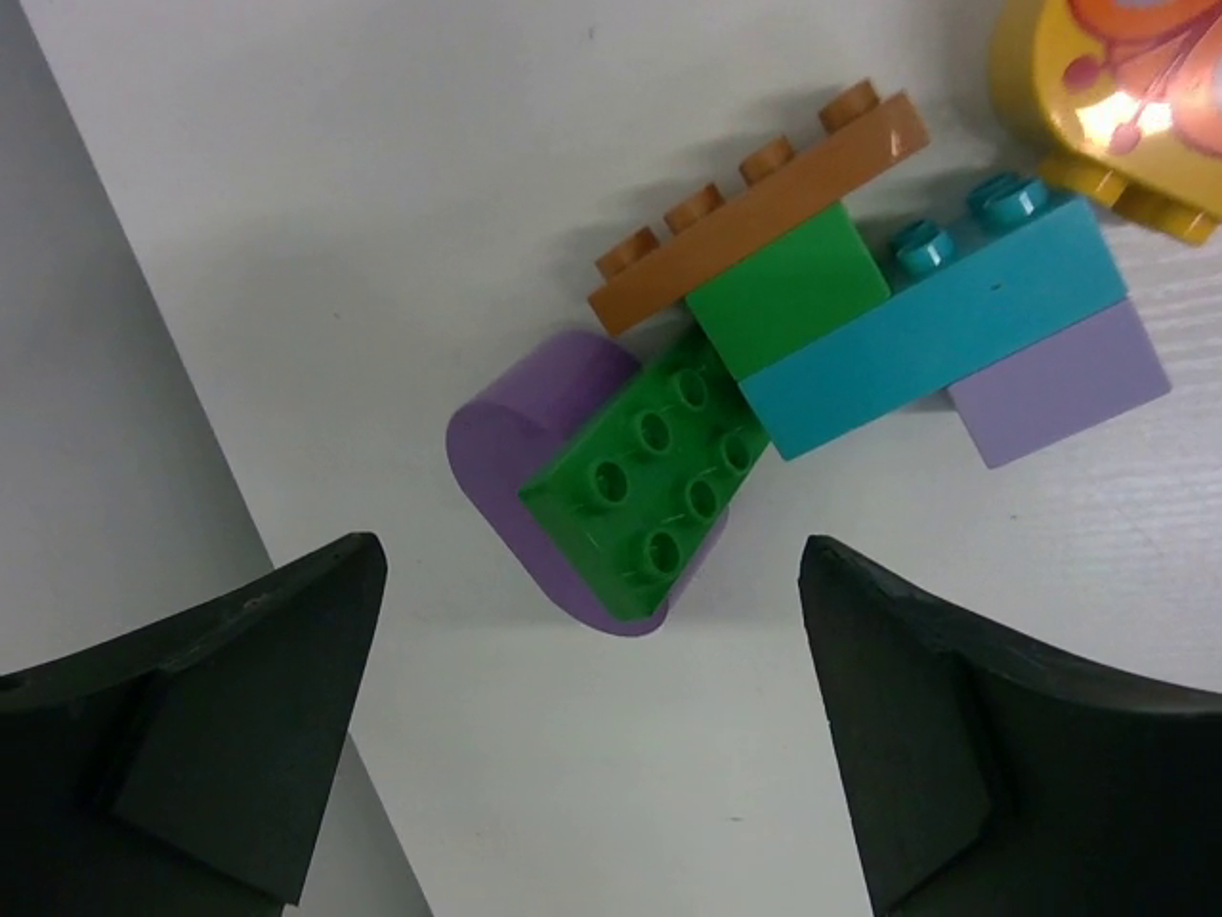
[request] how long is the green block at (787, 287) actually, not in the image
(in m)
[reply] 0.031 m
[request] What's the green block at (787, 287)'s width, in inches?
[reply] 0.7 in
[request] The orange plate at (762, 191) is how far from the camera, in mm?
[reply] 125 mm
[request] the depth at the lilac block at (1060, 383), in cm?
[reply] 12.7 cm
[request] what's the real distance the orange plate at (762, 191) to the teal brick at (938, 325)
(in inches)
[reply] 1.5 in
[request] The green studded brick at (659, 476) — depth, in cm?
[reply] 13.8 cm
